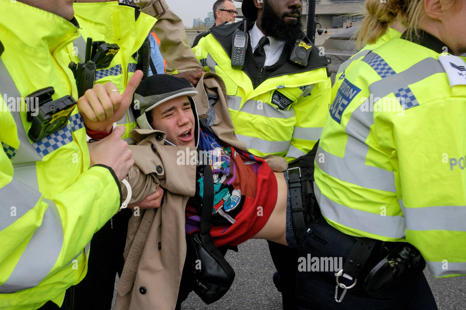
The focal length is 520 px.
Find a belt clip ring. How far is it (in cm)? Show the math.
Position in the image: (341, 286)
Edge pixels: (339, 302), (343, 269)
Span in pixels = √((343 - 339)² + (302 - 269)²) = 33 px
Real span ≈ 9.6 cm
Depth = focal length × real span / span in pixels = 520 × 9.6 / 33 = 151.3 cm
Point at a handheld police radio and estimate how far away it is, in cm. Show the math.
Position in the image: (84, 71)
Edge pixels: (81, 95), (88, 37)
Span in pixels = √((88 - 81)² + (95 - 37)²) = 58 px
Real span ≈ 17.0 cm
Depth = focal length × real span / span in pixels = 520 × 17.0 / 58 = 152.4 cm
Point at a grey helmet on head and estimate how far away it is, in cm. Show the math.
Position in the image: (160, 95)
Edge pixels: (134, 97), (193, 100)
Span in pixels = √((193 - 134)² + (100 - 97)²) = 59 px
Real span ≈ 22.6 cm
Depth = focal length × real span / span in pixels = 520 × 22.6 / 59 = 199.2 cm
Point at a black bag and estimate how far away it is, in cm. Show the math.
Position in the image: (207, 252)
Edge pixels: (204, 166), (211, 302)
Span in pixels = √((211 - 204)² + (302 - 166)²) = 136 px
Real span ≈ 47.5 cm
Depth = focal length × real span / span in pixels = 520 × 47.5 / 136 = 181.6 cm
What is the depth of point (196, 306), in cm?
261.8
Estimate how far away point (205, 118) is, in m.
2.104
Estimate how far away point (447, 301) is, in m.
2.607
